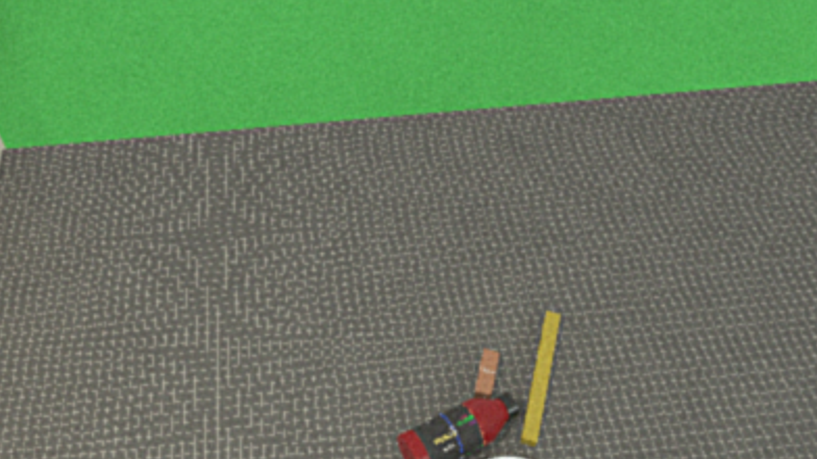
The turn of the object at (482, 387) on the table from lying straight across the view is 77 deg.
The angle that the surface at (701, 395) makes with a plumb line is 90 deg.
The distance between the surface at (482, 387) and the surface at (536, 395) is 6.6cm.
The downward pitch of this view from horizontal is 53 deg.
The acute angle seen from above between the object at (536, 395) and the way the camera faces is 11 deg.
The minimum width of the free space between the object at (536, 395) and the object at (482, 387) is 4.4cm.
